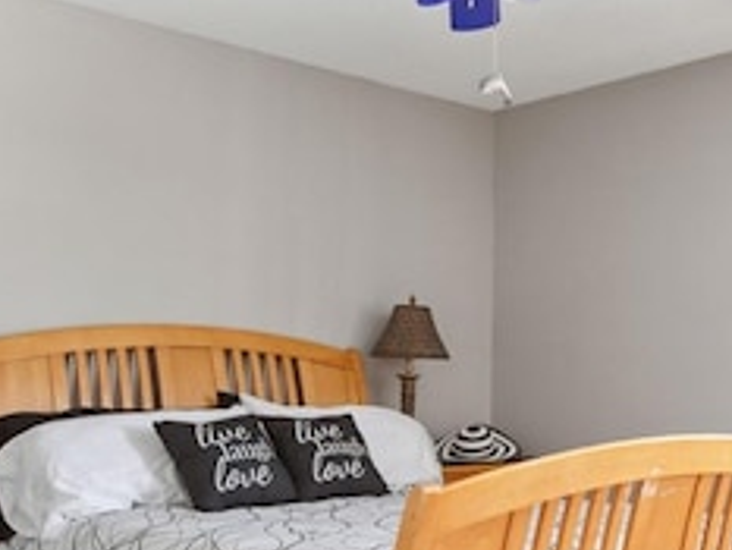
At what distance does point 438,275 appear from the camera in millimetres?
5231

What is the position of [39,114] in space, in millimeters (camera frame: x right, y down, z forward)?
(-1087, -530, 4253)

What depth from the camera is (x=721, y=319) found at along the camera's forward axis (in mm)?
4282

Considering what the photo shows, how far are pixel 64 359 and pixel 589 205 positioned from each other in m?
2.24

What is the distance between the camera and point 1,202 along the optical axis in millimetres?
4143

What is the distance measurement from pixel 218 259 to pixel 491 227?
1.46 metres

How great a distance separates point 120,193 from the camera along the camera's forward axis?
14.4 ft

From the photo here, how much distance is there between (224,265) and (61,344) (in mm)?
744

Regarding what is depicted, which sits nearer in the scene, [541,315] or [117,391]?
[117,391]

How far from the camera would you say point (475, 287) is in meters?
5.37

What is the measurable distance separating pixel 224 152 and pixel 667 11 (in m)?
1.80

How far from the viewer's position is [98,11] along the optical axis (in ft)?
14.4

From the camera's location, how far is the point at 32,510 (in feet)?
11.6

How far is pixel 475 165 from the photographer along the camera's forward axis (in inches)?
214

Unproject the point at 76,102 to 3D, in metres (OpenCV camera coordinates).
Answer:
(-0.98, -0.59, 4.33)

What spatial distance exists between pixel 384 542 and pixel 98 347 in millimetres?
1847

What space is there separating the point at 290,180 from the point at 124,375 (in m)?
1.08

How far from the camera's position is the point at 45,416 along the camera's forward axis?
12.7 feet

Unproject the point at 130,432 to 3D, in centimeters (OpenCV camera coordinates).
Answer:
(-73, 51, 372)
